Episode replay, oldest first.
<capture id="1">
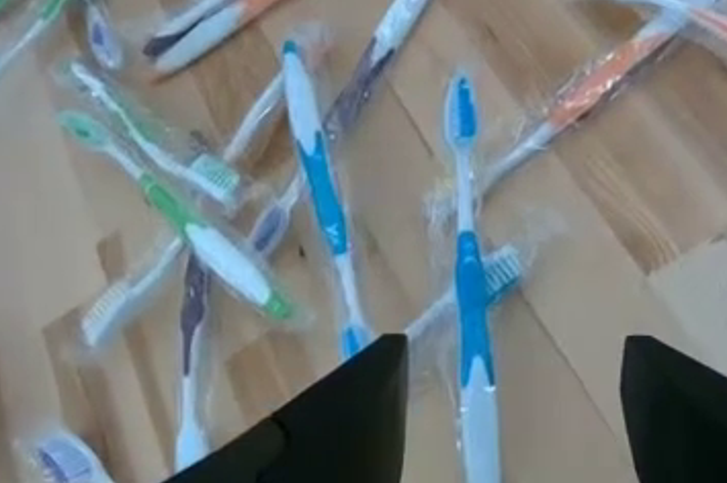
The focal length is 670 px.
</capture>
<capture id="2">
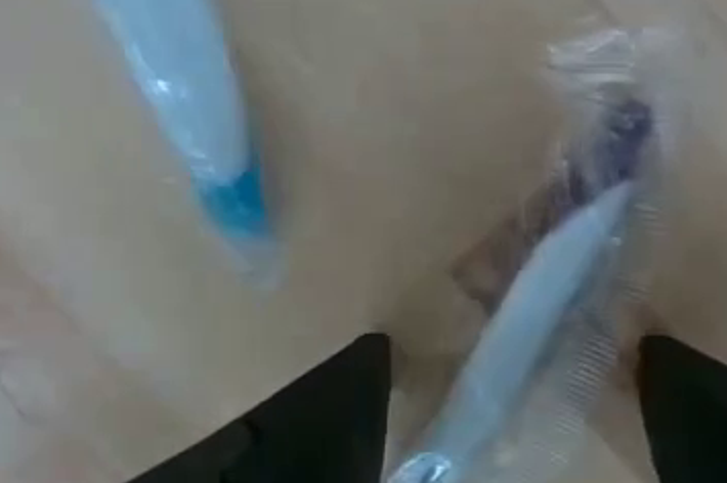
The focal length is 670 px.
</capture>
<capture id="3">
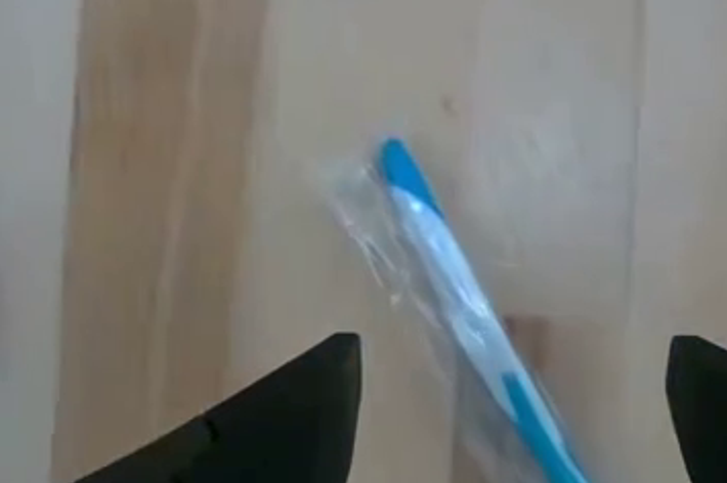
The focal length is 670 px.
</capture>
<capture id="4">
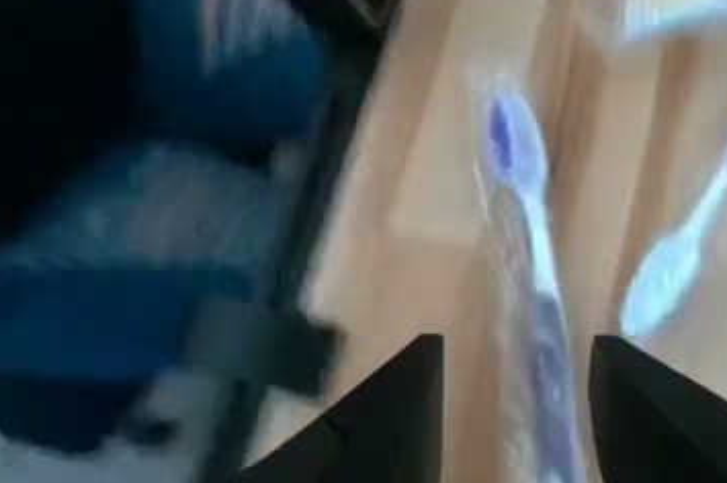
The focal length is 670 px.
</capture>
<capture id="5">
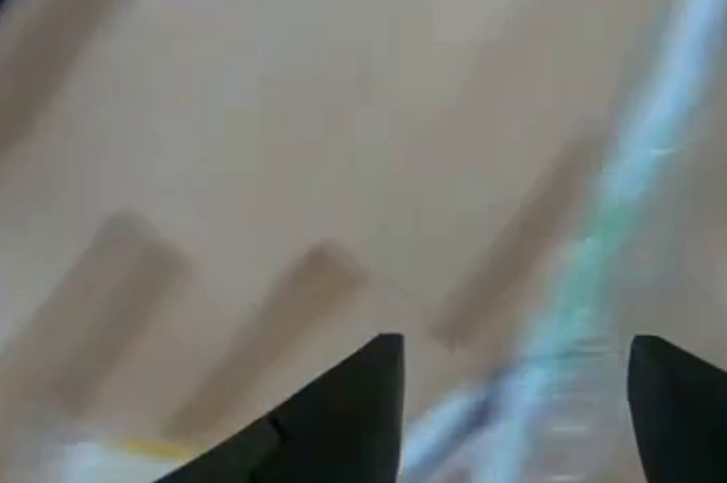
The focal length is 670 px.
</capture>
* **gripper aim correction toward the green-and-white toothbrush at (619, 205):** right: 2.8 centimeters, up: 1.0 centimeters
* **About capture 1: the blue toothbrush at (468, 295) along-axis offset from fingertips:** 14.0 centimeters
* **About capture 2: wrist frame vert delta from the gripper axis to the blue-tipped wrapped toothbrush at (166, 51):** up: 4.9 centimeters
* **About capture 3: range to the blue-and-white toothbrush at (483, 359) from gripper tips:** 5.3 centimeters
